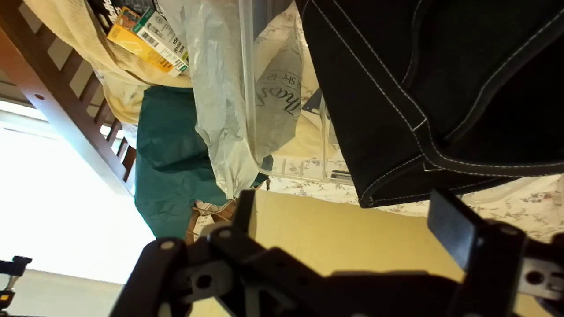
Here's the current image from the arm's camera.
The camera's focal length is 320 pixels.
Depth-wise, which is further back, the point at (84, 37) or the black bag at pixel (353, 87)? point at (84, 37)
How far off is the point at (25, 45) from whoever took this picture in m? Digits only. 0.536
Between the point at (84, 37) and the black bag at pixel (353, 87), how far is it in m? Digits only. 0.445
